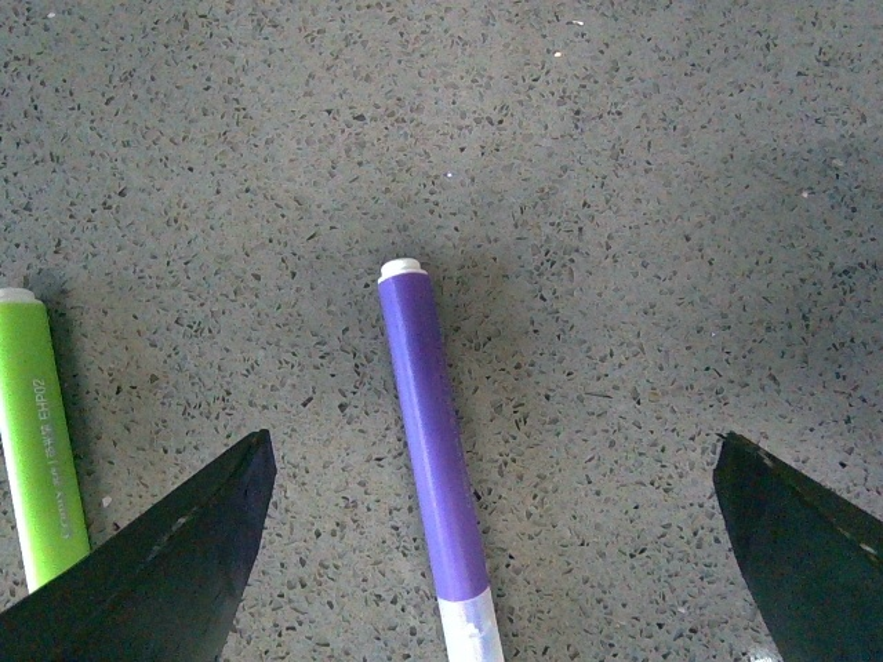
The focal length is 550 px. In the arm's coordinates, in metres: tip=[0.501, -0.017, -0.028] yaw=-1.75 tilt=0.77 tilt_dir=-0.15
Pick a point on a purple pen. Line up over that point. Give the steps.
Purple pen: pixel (435, 457)
Going straight down, the gripper lands at: (472, 463)
Gap right in the image ≈ -0.010 m
Gap up in the image ≈ 0.001 m
Image right, in the arm's axes = (cos(yaw), sin(yaw)) = (cos(-1.75), sin(-1.75)) = (-0.178, -0.984)
Image up, in the arm's axes = (-sin(yaw), cos(yaw)) = (0.984, -0.178)
Move = gap right × image right + gap up × image up = -0.010 × (-0.178, -0.984) + 0.001 × (0.984, -0.178) = (0.003, 0.010) m
Goal = tip + move = (0.501, -0.017) + (0.003, 0.010) = (0.504, -0.007) m
Length of the move = √(0.003² + 0.010²) = 0.010 m
Already lined up (within 0.02 m)? 0.010 < 0.02, so yes
